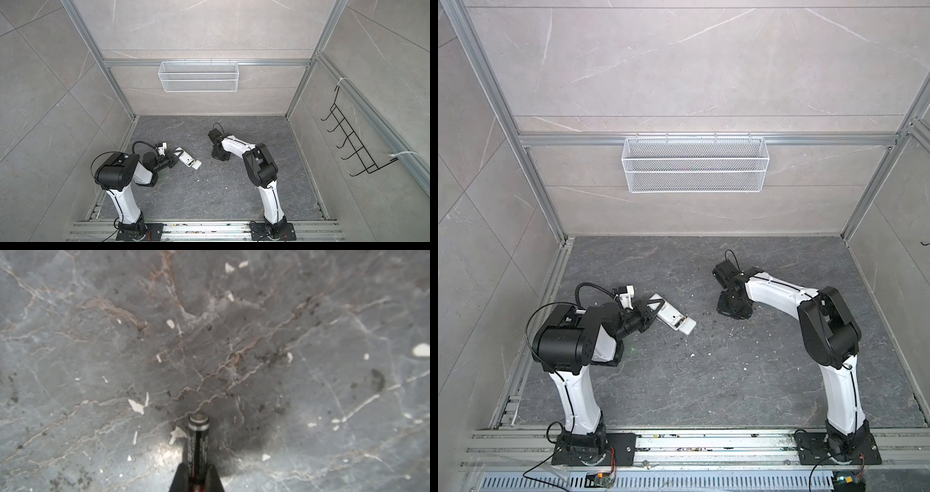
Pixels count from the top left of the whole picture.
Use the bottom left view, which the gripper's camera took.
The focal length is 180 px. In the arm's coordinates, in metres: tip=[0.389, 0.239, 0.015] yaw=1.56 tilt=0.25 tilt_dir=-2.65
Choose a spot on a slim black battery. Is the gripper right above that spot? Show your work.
Slim black battery: pixel (199, 439)
Going straight down, the gripper lands at: (197, 467)
Gap right in the picture ≈ 0.001 m
Gap up in the picture ≈ 0.019 m
Picture right, in the arm's axes = (cos(yaw), sin(yaw)) = (cos(1.56), sin(1.56)) = (0.011, 1.000)
Picture up, in the arm's axes = (-sin(yaw), cos(yaw)) = (-1.000, 0.011)
Move = gap right × picture right + gap up × picture up = 0.001 × (0.011, 1.000) + 0.019 × (-1.000, 0.011) = (-0.019, 0.001) m
New position = tip + move = (0.389, 0.239) + (-0.019, 0.001) = (0.370, 0.240) m
Length of the move = √((-0.019)² + 0.001²) = 0.019 m
Lined up (within 0.02 m)? 0.019 < 0.02, so yes
